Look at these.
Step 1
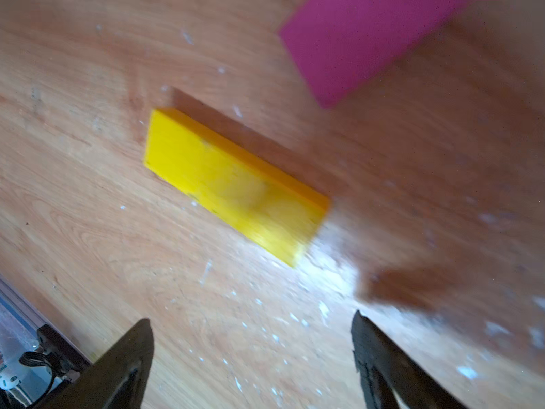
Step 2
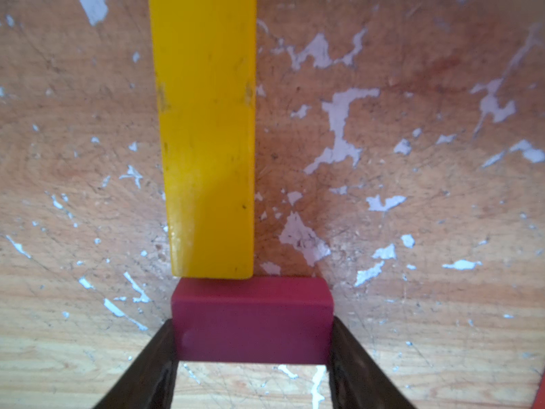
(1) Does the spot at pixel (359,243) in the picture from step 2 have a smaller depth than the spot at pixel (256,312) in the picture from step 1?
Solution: yes
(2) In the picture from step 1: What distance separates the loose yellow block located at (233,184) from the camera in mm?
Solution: approximately 96 mm
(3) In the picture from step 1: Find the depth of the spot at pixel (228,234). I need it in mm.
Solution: approximately 127 mm
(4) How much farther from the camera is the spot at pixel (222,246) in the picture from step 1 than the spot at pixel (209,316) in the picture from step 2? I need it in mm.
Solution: 48 mm
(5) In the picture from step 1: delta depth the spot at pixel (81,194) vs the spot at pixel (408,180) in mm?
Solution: approximately 81 mm
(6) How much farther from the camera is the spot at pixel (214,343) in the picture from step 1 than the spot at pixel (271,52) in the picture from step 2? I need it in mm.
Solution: 85 mm
